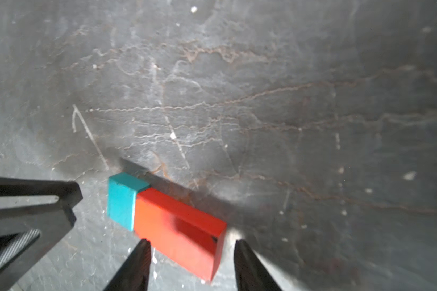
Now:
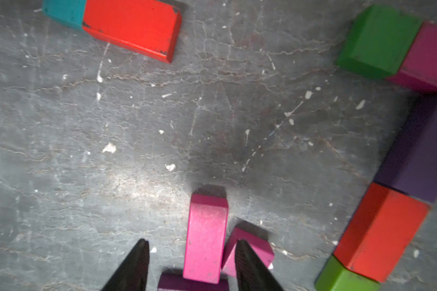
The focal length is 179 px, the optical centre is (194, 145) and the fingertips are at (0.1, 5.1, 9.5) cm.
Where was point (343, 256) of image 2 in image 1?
out of view
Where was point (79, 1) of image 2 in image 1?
[129, 213]
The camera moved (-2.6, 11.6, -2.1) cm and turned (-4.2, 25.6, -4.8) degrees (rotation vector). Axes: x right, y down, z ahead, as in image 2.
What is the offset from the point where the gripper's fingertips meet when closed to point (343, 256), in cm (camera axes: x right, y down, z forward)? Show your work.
In image 1: out of view, so can't triangulate
Depth by eye ~ 13.5 cm
Right of the camera ~ 11.3 cm
Down from the camera ~ 7.8 cm
Offset = (right, down, depth) - fingertips = (11.3, 7.8, 13.5) - (0.1, 5.1, 9.5) = (11.2, 2.7, 4.0) cm
Between the fingers? no
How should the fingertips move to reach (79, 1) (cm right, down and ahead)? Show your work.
In image 1: (129, 213)
Lens distortion: small
Without the rotation = (129, 213) rotated by (4.2, -25.6, 4.8) degrees = (8, 207)
Shift in y = 207 - 1 = 206 px
Pixels from centre = 207 - 145 = 62 px
Depth = (focal length * move down - pixels from centre * move ahead) / shift = (179 * 11.6 - 62 * (-2.1)) / 206 = (2076.4 - (-130.2)) / 206 = 2206.6 / 206 = 10.7 cm
Right of the camera ~ -6.9 cm
Down from the camera ~ -8.1 cm
Offset = (right, down, depth) - fingertips = (-6.9, -8.1, 10.7) - (0.1, 5.1, 9.5) = (-7.0, -13.2, 1.2) cm
Between the fingers? no
